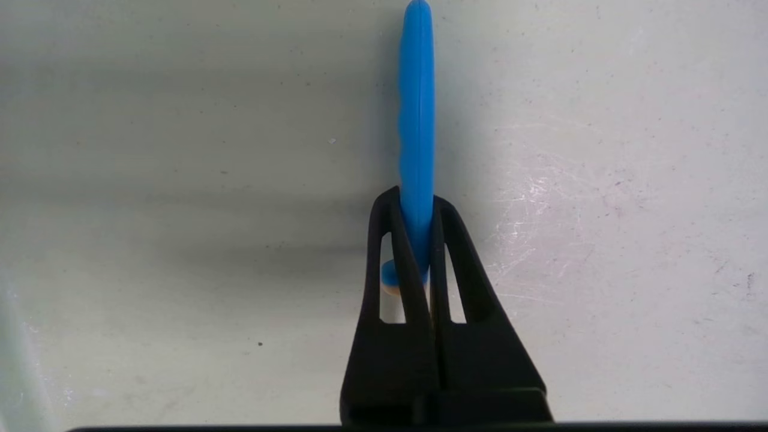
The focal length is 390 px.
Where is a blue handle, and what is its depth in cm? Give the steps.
Location: (417, 51)
Edge pixels: (401, 140), (434, 140)
Span in pixels = 434 - 401 = 33 px
Physical span: about 1.0 cm
Depth = focal length * physical span / span in pixels = 390 * 1.0 / 33 = 11.8 cm
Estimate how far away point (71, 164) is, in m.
0.115
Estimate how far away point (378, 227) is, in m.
0.130
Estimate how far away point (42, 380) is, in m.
0.141
